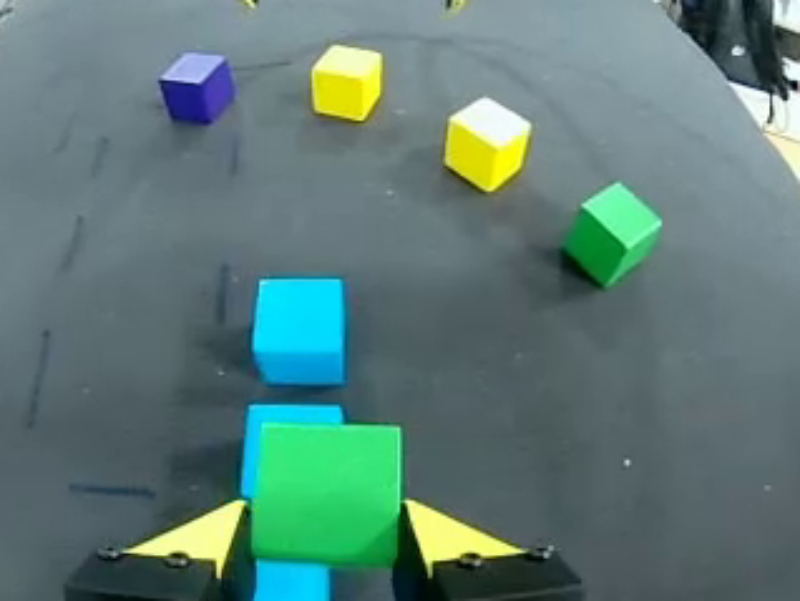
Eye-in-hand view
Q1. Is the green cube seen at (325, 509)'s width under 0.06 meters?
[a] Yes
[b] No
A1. a

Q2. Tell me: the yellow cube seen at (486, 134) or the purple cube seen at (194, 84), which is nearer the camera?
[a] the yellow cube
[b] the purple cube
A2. a

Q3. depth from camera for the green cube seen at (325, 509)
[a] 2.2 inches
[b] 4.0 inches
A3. b

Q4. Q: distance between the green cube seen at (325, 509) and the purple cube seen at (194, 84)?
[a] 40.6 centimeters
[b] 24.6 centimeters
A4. b

